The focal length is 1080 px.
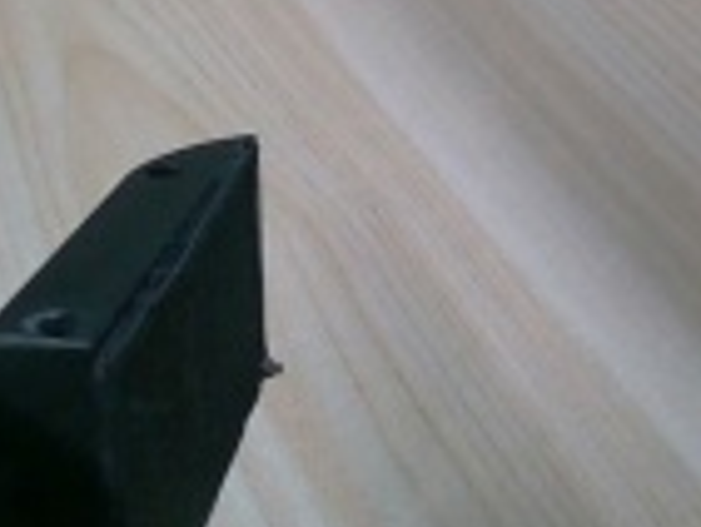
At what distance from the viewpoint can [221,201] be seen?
0.289ft

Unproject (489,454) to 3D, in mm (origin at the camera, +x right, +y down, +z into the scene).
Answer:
(18, 24, 141)

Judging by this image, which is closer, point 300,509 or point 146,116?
point 300,509

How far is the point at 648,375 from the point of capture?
141 mm

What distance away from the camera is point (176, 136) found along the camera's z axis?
0.181 m

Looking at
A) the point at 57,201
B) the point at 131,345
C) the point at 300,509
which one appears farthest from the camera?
the point at 57,201

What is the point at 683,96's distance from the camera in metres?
0.162

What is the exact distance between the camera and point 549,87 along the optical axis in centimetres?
16.9

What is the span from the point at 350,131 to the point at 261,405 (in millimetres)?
47

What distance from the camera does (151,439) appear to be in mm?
76

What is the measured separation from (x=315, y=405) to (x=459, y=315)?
0.90 inches

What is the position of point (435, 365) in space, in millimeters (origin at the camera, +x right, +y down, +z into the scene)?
(12, 14, 149)

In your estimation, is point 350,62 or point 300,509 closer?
point 300,509

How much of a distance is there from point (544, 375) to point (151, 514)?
0.257 feet

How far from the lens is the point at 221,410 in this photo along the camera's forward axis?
9.1 cm

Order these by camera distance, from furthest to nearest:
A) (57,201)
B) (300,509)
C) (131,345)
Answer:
(57,201)
(300,509)
(131,345)

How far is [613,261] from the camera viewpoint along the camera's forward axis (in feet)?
0.495

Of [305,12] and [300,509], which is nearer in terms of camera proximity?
[300,509]

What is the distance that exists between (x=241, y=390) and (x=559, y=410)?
59 millimetres

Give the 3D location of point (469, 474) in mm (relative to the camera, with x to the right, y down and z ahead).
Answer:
(16, 27, 141)

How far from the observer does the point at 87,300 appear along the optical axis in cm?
7.3

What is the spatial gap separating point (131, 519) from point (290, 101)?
11.5 centimetres
